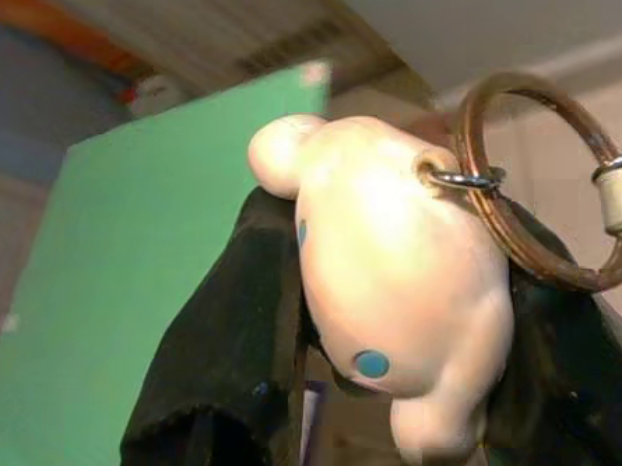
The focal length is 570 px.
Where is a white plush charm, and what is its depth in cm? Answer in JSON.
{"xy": [406, 281], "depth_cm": 6.2}
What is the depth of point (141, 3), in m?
1.014
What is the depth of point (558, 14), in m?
0.828
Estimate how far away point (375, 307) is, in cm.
6.3
